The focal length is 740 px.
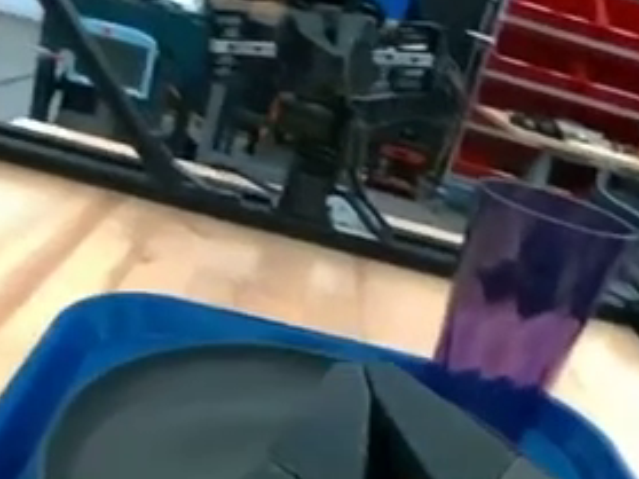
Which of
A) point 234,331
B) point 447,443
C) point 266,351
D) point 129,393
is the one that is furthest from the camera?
point 234,331

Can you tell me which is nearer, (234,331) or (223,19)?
(234,331)

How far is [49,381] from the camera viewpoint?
37.2 centimetres

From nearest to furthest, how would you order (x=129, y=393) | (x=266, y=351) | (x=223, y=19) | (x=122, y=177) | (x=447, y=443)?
(x=447, y=443)
(x=129, y=393)
(x=266, y=351)
(x=223, y=19)
(x=122, y=177)

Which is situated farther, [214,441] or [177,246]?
[177,246]

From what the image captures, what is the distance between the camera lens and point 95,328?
444mm

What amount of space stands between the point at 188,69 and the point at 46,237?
2.10m

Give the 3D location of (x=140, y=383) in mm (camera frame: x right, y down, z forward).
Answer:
(-91, 73, 367)

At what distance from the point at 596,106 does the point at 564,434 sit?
359.7 cm

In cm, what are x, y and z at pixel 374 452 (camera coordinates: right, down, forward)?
(0.6, 2.5, 8.6)

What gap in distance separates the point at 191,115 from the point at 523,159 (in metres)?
1.77

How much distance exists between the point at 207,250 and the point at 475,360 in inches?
11.15

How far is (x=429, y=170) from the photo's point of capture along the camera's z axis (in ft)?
12.19

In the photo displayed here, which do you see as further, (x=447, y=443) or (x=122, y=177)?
(x=122, y=177)

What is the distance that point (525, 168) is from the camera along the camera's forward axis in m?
3.67

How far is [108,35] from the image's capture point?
239.5 centimetres

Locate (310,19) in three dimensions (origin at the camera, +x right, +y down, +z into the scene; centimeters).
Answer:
(-0.8, -16.2, 55.2)

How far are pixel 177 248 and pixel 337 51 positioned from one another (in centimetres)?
21.5

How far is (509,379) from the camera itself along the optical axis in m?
0.43

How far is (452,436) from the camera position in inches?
3.08

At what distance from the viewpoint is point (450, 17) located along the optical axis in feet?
12.84

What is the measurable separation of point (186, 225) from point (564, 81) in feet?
11.62

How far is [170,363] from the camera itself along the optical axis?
15.16 inches
